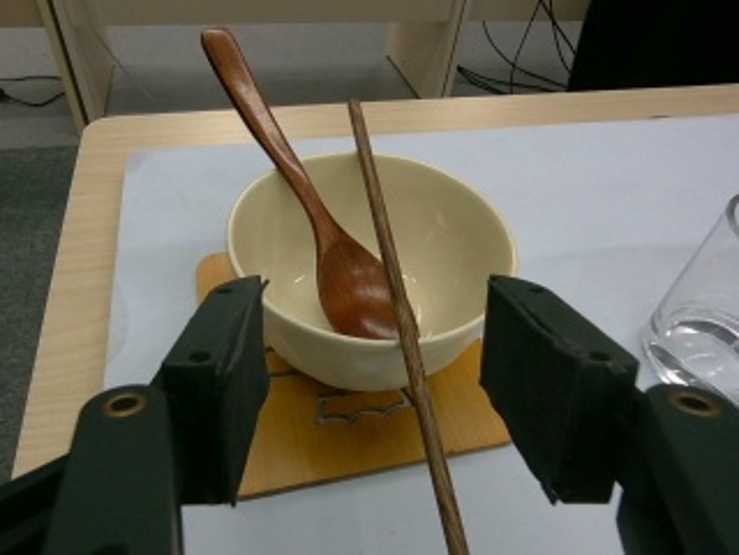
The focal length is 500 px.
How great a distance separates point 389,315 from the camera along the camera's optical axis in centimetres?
22.5

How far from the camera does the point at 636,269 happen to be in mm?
323

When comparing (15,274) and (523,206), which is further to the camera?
(15,274)

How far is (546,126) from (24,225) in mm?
1294

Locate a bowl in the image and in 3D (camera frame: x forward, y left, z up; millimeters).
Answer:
(446,232), at (253, -38, 22)

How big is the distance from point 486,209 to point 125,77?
2058 mm

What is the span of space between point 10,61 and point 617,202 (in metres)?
2.28

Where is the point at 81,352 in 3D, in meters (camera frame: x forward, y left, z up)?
(0.254, 0.153, -0.040)

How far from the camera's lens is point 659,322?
252 mm

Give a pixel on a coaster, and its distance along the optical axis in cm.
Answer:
[354,426], 21.9 cm

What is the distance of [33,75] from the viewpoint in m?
1.78

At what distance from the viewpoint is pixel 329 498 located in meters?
0.20

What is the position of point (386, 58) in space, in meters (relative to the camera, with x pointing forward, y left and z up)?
(2.253, -0.075, 0.979)

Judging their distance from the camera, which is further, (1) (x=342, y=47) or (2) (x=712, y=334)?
(1) (x=342, y=47)

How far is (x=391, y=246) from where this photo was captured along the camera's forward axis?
0.642 feet

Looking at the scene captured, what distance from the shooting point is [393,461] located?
210 mm

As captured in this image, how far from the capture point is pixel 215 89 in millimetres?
1882

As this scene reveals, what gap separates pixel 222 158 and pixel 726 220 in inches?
11.79

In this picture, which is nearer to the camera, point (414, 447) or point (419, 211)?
point (414, 447)
